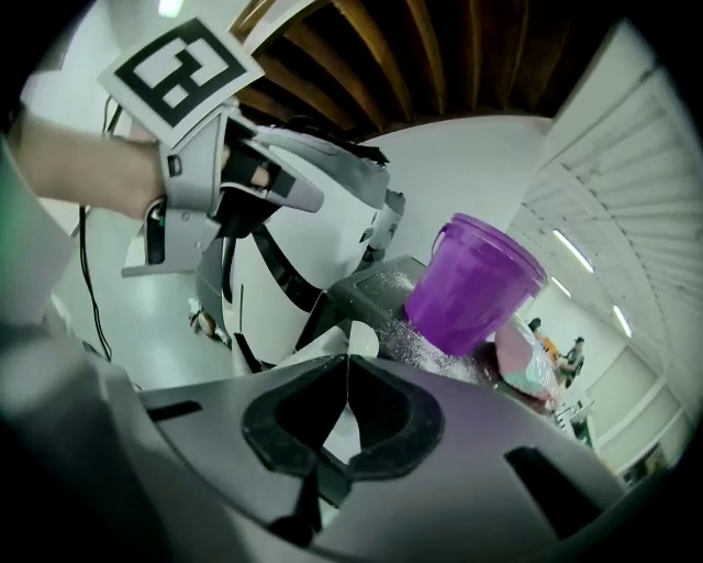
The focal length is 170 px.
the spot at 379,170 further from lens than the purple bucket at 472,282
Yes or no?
Yes.

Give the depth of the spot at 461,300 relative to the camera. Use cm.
Around 17.7 cm.

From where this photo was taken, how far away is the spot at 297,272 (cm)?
Around 45.3 cm.

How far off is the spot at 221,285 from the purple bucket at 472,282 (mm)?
Around 699 mm.

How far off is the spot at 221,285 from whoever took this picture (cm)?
Around 51.1 cm.

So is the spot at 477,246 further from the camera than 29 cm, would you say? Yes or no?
No.

